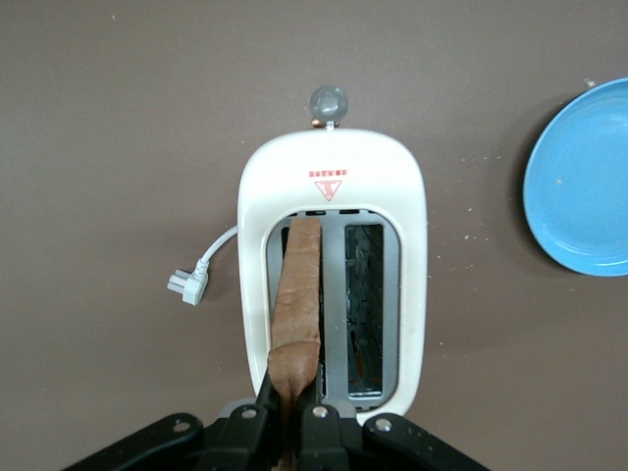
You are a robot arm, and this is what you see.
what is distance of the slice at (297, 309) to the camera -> 16.3 cm.
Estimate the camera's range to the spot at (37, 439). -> 46.5 cm.
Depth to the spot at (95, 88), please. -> 37.8 cm.
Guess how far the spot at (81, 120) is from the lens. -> 38.5 cm.
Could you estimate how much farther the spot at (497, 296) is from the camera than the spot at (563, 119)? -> 5.8 cm.
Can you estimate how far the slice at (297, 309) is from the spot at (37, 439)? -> 50.1 cm.
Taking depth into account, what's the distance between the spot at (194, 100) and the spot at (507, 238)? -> 36.2 cm.
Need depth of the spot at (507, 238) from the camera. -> 41.4 cm.
